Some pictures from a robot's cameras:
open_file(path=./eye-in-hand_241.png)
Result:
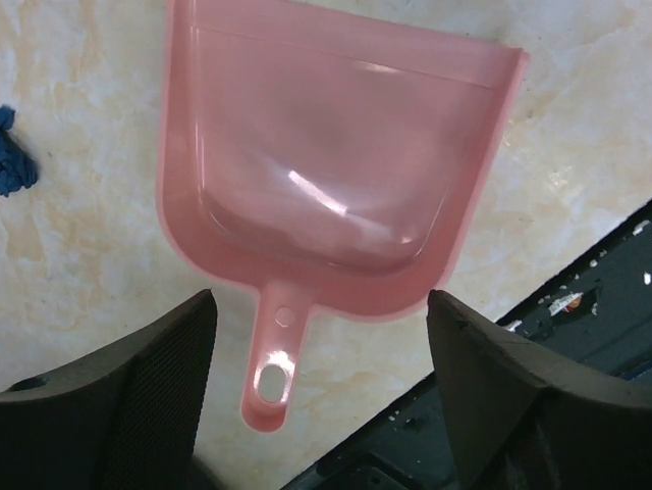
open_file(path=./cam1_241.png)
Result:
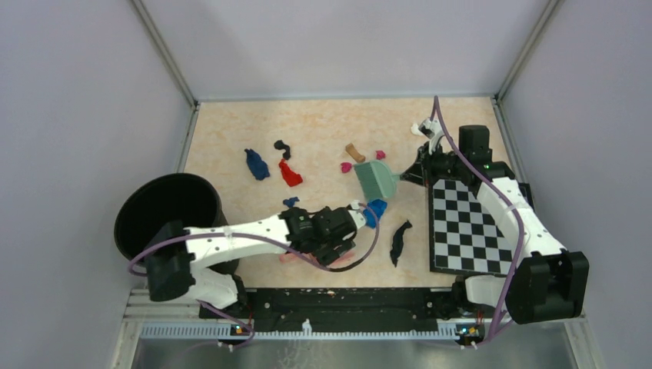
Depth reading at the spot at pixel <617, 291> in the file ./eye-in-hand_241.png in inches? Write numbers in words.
eight inches
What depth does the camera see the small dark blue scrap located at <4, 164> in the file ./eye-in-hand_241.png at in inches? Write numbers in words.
nine inches
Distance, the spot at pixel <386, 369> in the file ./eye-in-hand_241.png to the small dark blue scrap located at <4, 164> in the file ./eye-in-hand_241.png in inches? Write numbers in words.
nine inches
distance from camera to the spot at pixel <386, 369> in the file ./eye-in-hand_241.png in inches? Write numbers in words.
ten inches
